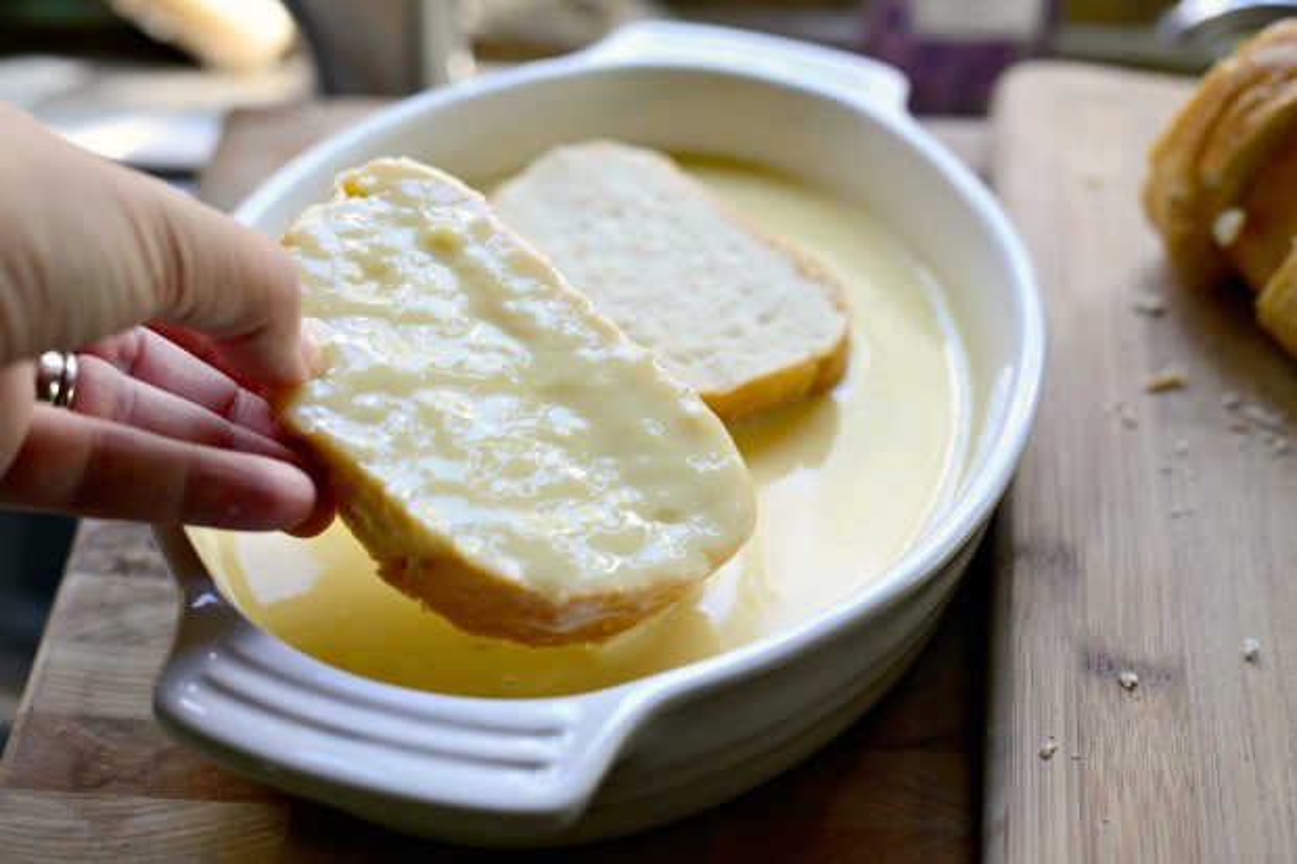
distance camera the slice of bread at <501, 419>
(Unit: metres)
0.545
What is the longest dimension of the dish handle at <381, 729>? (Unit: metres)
0.102
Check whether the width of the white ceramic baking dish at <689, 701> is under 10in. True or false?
True
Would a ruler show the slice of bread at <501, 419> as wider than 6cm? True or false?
True
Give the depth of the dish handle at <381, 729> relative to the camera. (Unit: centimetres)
50.3
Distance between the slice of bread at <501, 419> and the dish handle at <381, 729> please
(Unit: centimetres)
8.7
